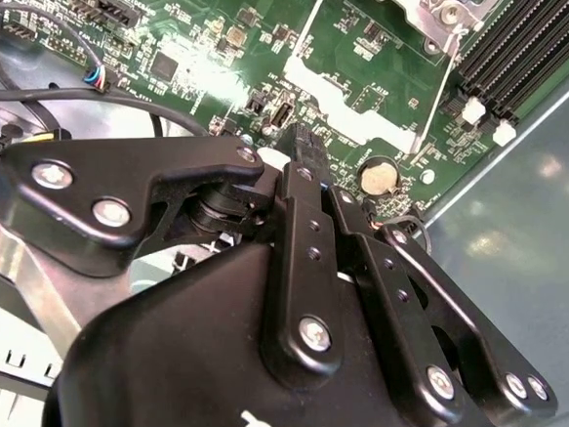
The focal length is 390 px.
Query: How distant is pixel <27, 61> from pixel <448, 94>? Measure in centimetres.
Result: 21.6 cm.
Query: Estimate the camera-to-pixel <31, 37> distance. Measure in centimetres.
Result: 17.8 cm.
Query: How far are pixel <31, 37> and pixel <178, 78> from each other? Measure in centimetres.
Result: 7.1 cm.
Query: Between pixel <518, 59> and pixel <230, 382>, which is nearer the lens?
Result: Pixel <230, 382>.
